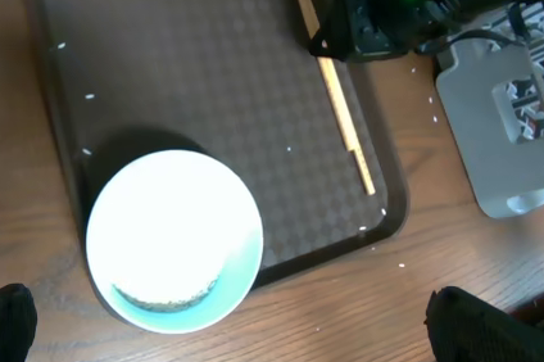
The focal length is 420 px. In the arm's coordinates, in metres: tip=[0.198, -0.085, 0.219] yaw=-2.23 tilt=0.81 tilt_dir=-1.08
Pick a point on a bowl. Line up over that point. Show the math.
Bowl: pixel (176, 200)
Going straight down, the gripper lands at: (113, 284)
Error right in the image: about 0.042 m
Error up in the image: about 0.060 m
Image right, in the arm's axes = (cos(yaw), sin(yaw)) = (cos(-2.23), sin(-2.23)) = (-0.612, -0.790)
Image up, in the arm's axes = (-sin(yaw), cos(yaw)) = (0.790, -0.612)
Move = error right * image right + error up * image up = 0.042 * (-0.612, -0.790) + 0.060 * (0.790, -0.612) = (0.022, -0.070) m
Target = tip + move = (0.198, -0.085) + (0.022, -0.070) = (0.220, -0.155) m
Length of the move = sqrt(0.022^2 + (-0.070)^2) = 0.073 m
Lined up before the move (within 0.02 m)? 0.073 >= 0.02, so no
